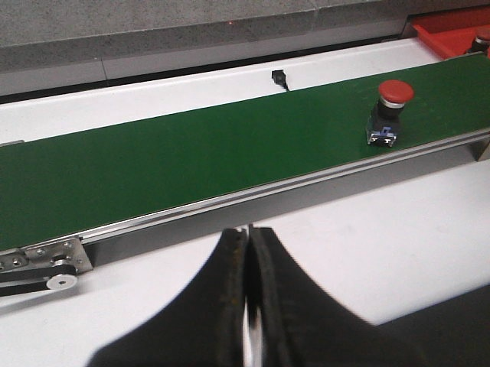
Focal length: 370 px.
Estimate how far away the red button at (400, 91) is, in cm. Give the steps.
Real span ≈ 3.8 cm
Edges: (379, 91), (413, 91)
Apparent span = 413 − 379 = 34 px
Distance = focal length × real span / apparent span = 370 × 3.8 / 34 = 41.4 cm
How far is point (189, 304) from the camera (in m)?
0.07
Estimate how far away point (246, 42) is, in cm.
67.0
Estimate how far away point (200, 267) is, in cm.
42.4
